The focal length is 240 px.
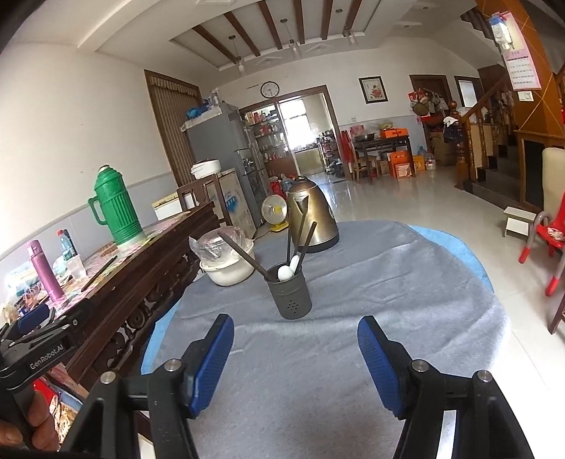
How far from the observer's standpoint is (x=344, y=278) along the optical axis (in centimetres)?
54.1

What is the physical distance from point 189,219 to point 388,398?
36.83 inches

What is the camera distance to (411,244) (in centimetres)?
57.7

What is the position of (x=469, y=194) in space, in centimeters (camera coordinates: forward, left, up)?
(220.5, -223.7, 49.1)

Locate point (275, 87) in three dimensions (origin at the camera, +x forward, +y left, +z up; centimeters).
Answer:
(398.1, 16.3, 274.7)

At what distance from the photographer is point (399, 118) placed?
3861 millimetres

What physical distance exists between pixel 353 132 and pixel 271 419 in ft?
14.75

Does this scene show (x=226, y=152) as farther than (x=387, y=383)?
Yes

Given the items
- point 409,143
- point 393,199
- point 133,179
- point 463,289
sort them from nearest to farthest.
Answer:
point 463,289 < point 133,179 < point 393,199 < point 409,143

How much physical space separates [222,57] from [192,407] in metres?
4.08

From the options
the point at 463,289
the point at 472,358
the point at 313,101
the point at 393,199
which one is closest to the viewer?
the point at 472,358

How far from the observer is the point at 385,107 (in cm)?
384.2

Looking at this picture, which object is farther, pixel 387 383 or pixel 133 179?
pixel 133 179

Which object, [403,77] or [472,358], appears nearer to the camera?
[472,358]

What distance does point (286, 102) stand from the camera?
4.29 m

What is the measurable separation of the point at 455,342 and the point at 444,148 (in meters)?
4.72

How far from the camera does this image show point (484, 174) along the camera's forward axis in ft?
6.94

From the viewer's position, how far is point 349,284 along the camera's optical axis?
515mm

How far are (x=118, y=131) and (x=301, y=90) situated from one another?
3.41 metres

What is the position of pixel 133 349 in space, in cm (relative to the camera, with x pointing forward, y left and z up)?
(47.5, 39.7, -30.1)

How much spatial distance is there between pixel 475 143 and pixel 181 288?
3.28 meters

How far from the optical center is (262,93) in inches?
159.39

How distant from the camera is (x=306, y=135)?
15.008 feet
